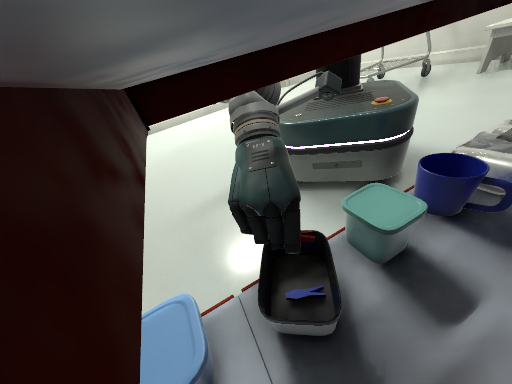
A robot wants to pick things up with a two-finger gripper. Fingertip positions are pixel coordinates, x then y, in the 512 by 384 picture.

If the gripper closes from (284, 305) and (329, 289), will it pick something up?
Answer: No

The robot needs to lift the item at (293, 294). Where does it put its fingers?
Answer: [[303, 284], [310, 308]]

